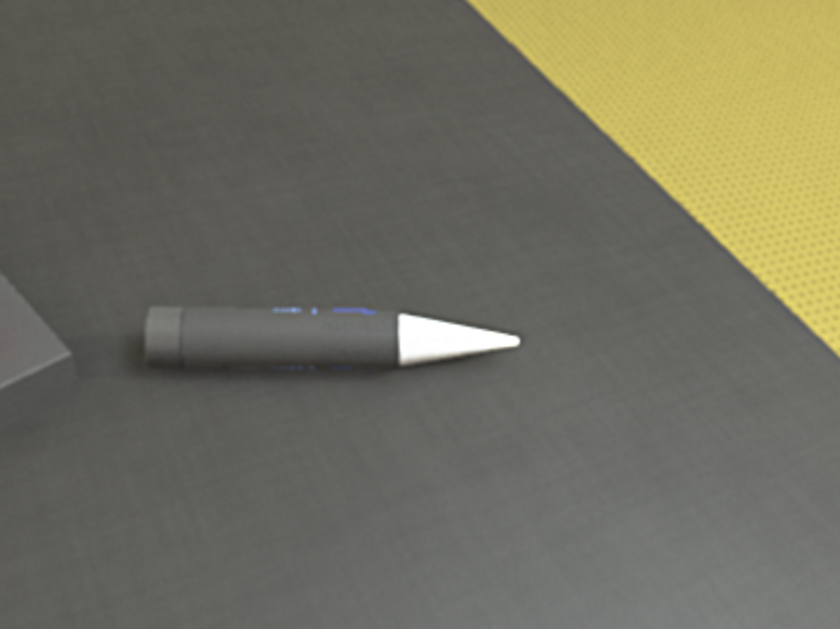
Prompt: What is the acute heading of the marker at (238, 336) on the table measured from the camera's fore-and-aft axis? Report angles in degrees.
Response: 82 degrees

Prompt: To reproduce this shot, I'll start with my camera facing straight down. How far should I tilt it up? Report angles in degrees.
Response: 46 degrees

